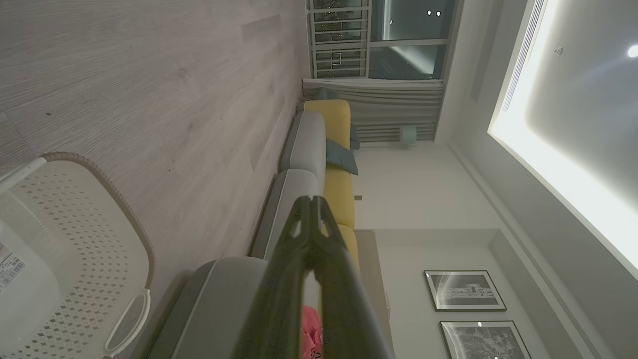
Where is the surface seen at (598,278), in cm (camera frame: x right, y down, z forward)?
(239.3, 84.9, 208.5)

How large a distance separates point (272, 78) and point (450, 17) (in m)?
3.500

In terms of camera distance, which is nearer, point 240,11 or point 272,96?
point 240,11

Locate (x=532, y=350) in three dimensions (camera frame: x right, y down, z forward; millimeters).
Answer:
(1838, 1478, 2145)

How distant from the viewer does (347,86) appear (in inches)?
155.17

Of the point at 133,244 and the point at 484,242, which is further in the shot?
the point at 484,242

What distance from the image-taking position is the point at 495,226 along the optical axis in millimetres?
2876

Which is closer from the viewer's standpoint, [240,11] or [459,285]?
[240,11]

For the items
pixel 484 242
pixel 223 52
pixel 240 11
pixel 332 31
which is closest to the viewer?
pixel 223 52

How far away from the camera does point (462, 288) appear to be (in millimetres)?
2642

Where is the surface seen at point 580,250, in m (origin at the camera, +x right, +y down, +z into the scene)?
(2.405, 0.658, 2.268)

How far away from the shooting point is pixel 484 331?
2.319 metres

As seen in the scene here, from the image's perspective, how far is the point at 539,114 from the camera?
295.7 cm

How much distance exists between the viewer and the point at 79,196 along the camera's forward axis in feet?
1.308

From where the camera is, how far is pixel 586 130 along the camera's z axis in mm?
2429

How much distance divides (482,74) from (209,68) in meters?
4.114

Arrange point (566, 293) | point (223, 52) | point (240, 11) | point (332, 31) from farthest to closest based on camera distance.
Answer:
point (332, 31)
point (566, 293)
point (240, 11)
point (223, 52)

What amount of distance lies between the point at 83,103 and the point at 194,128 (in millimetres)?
422

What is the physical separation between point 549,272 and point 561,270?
149 mm

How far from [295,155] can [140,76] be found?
5.143ft

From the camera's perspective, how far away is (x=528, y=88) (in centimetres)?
308.9

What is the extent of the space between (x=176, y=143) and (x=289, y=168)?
1314 mm

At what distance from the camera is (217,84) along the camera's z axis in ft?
3.581
